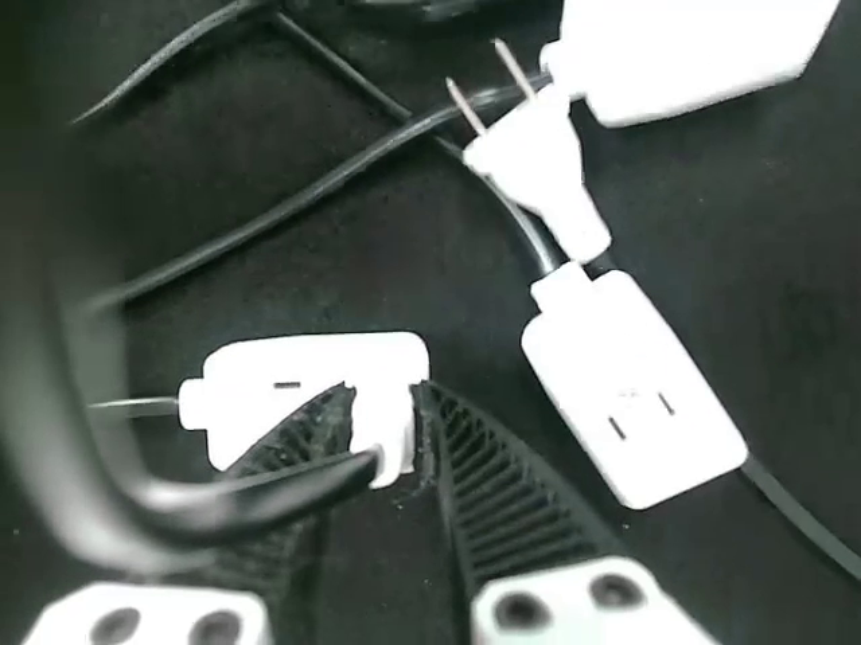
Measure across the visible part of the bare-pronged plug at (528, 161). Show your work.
True size: about 2.1 cm
Opposite edges: (502, 191), (568, 118)
Apparent size = sqrt((568 - 502)^2 + (191 - 118)^2) = 98 px
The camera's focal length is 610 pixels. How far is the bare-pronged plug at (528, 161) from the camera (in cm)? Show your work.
Distance = focal length * true size / apparent size = 610 * 2.1 / 98 = 13.1 cm
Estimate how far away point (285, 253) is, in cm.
14.8
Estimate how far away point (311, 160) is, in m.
0.146
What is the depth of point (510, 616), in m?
0.077
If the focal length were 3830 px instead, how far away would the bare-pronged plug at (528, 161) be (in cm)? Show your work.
Distance = focal length * true size / apparent size = 3830 * 2.1 / 98 = 82.1 cm
